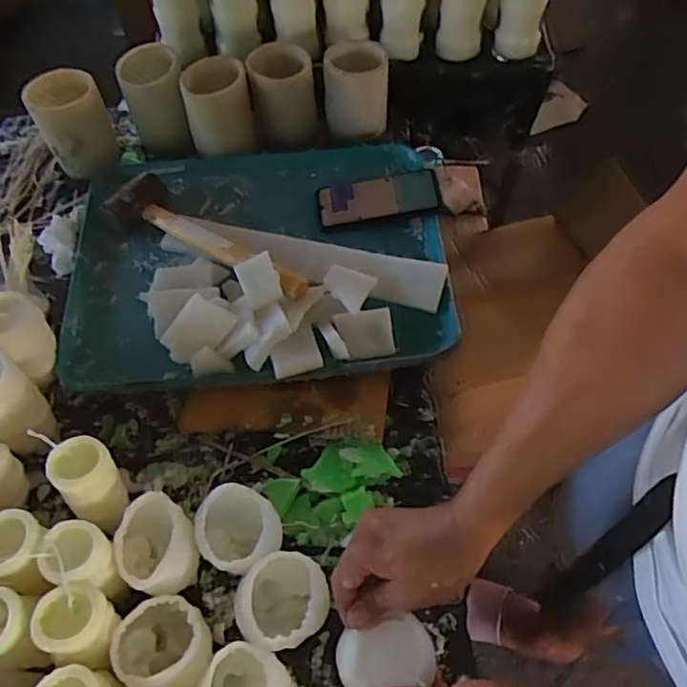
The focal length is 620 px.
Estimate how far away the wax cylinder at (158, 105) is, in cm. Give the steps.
Endpoints: (144, 43), (160, 154)
Actual size ≈ 15.9 cm
Size in pixels = √((160 − 144)² + (154 − 43)²) = 112 px
Depth = focal length × actual size / size in pixels = 620 × 15.9 / 112 = 88.0 cm
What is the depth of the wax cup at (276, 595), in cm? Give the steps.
Endpoints: (280, 551), (280, 651)
Actual size ≈ 8.7 cm
Size in pixels = 651 − 551 = 100 px
Depth = focal length × actual size / size in pixels = 620 × 8.7 / 100 = 53.9 cm
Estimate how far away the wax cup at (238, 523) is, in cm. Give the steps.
Endpoints: (238, 483), (238, 575)
Actual size ≈ 8.5 cm
Size in pixels = 575 − 483 = 92 px
Depth = focal length × actual size / size in pixels = 620 × 8.5 / 92 = 57.3 cm
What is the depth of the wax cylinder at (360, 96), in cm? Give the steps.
Endpoints: (354, 41), (354, 139)
Actual size ≈ 14.0 cm
Size in pixels = 139 − 41 = 98 px
Depth = focal length × actual size / size in pixels = 620 × 14.0 / 98 = 88.6 cm
